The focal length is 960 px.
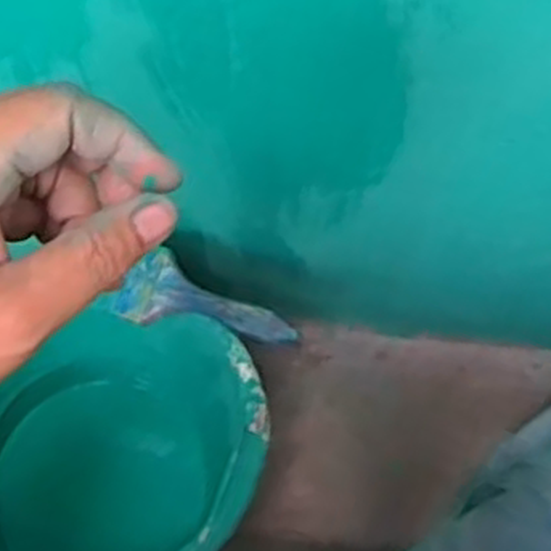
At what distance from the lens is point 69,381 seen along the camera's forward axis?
75.5cm

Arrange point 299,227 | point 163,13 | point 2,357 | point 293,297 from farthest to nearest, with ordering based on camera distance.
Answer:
point 293,297 > point 299,227 > point 163,13 > point 2,357

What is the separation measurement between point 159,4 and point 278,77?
8.5 centimetres

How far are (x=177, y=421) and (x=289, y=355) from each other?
0.14m

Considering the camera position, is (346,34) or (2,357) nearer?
(2,357)

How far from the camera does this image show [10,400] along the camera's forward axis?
0.75 metres

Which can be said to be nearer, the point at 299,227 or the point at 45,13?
the point at 45,13

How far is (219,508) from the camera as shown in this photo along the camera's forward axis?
0.62 meters

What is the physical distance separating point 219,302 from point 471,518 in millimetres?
242

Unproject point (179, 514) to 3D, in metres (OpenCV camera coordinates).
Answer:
(-0.073, 0.181, 0.741)

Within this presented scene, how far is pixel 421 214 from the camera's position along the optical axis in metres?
0.68

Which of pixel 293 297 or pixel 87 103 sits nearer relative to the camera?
pixel 87 103

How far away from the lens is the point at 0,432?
29.59 inches

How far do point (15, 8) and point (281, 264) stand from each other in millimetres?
316

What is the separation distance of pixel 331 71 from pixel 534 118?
0.13 meters

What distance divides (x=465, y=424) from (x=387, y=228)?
0.20 meters

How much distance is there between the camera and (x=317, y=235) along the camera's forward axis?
714 mm

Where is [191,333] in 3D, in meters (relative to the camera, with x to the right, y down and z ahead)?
(-0.064, 0.044, 0.742)

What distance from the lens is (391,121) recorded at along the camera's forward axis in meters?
0.58

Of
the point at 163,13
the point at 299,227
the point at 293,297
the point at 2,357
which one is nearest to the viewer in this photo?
the point at 2,357

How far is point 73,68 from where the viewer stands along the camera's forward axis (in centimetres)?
56.2

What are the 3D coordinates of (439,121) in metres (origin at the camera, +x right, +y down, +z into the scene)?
(0.100, -0.094, 0.584)

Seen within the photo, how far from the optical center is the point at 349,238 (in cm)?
71.6
